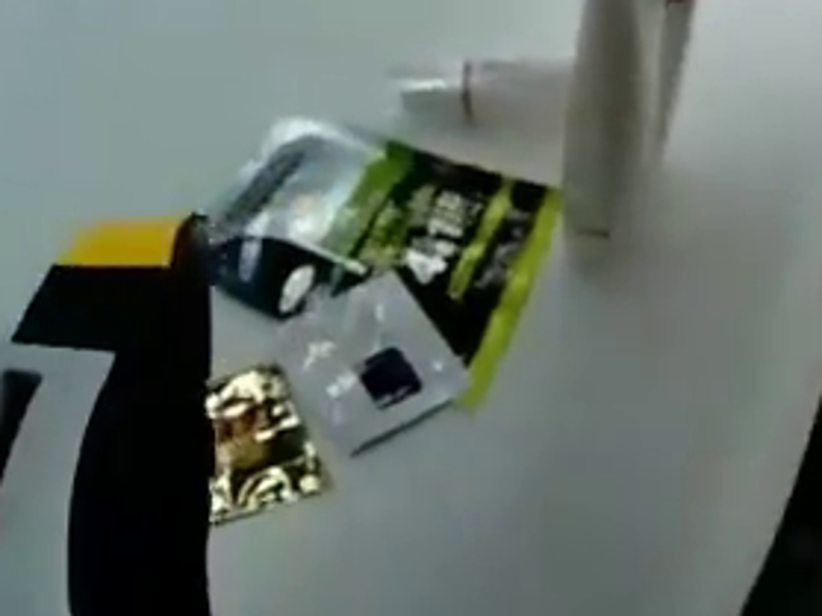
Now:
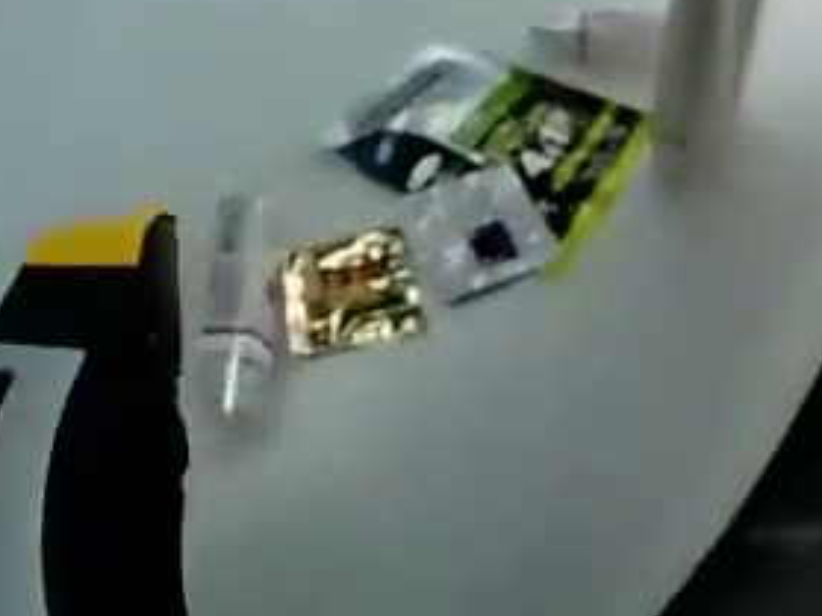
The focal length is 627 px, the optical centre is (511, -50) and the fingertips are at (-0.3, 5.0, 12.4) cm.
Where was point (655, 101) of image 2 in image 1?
[565, 181]
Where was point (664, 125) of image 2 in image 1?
[581, 214]
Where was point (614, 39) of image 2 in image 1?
[503, 97]
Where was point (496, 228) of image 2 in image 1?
[392, 357]
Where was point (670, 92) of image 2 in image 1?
[585, 175]
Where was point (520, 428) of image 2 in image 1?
[459, 589]
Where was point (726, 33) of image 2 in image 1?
[649, 103]
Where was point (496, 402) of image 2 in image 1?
[426, 563]
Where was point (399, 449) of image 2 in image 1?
out of view
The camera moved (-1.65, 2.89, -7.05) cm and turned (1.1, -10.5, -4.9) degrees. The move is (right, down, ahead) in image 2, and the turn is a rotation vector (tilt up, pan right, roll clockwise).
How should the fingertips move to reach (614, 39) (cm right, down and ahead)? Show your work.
Same point in image 1: (503, 97)
Lens distortion: small
Corrected for the turn = (503, 97) rotated by (-1.1, 10.5, 4.9) degrees = (606, 115)
Shift in y = 115 − 39 = 76 px
Pixels from centre = 115 − (-50) = 165 px
Depth = (focal length × move down − pixels from centre × move ahead) / shift = (627 × 2.89 − 165 × (-7.05)) / 76 = (1812.03 − (-1163.25)) / 76 = 2975.28 / 76 = 39.1 cm
Right of the camera = (x − centre x) × depth / focal length = (614 − 511) × 39.1 / 627 = 6.4 cm
Down from the camera = (y − centre y) × depth / focal length = (39 − (-50)) × 39.1 / 627 = 5.6 cm
Offset = (right, down, depth) − fingertips = (6.4, 5.6, 39.1) − (-0.3, 5.0, 12.4) = (6.7, 0.6, 26.7) cm
Would closing now pinch that exact spot? no
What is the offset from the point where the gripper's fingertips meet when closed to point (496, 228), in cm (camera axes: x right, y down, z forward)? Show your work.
Same point in image 1: (392, 357)
Lens distortion: too large to triangulate
Depth ≈ 28.5 cm
Right of the camera ≈ -0.7 cm
Down from the camera ≈ 13.6 cm
Offset = (right, down, depth) − fingertips = (-0.7, 13.6, 28.5) − (-0.3, 5.0, 12.4) = (-0.4, 8.6, 16.1) cm
Would closing now pinch that exact spot? no
